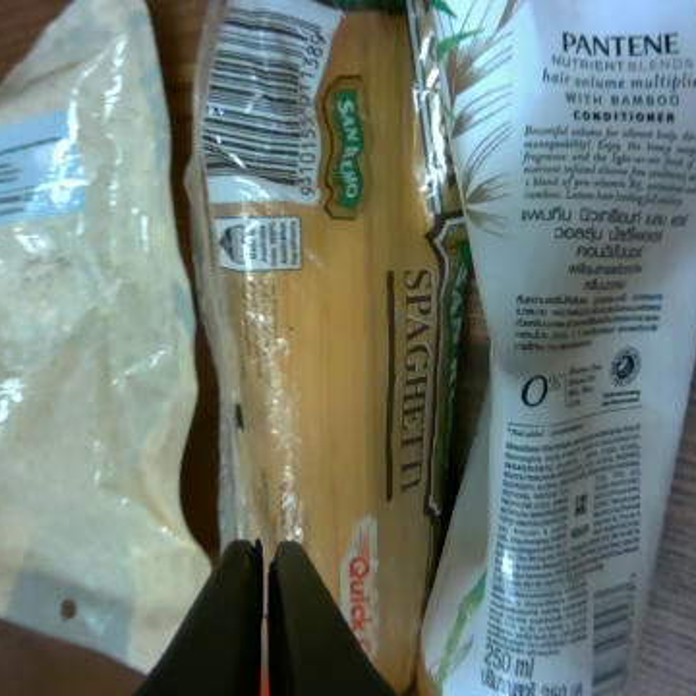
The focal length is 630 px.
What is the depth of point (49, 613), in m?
0.250
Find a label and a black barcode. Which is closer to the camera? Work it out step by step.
Label: pixel (6, 176), depth ~ 21.7 cm
Black barcode: pixel (260, 132), depth ~ 13.1 cm
Comparison: 13.1 < 21.7
Answer: black barcode
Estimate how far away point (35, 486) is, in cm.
23.6
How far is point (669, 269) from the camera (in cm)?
12.5
